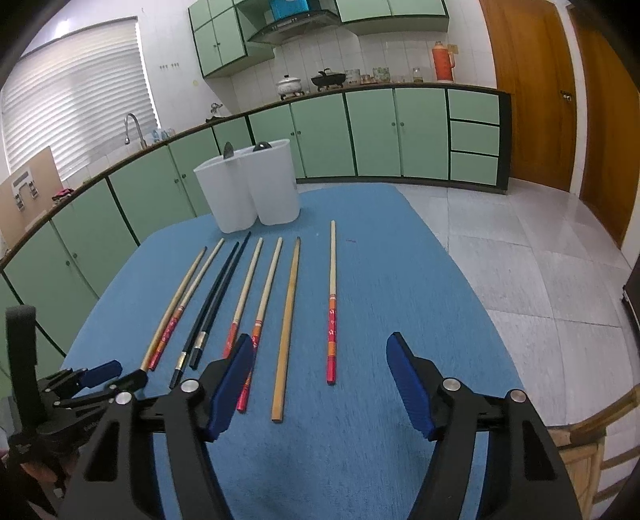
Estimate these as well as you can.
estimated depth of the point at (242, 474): 11.7 cm
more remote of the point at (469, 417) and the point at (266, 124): The point at (266, 124)
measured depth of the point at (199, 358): 20.2 cm
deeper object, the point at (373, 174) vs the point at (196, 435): The point at (373, 174)
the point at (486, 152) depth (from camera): 126.0 cm
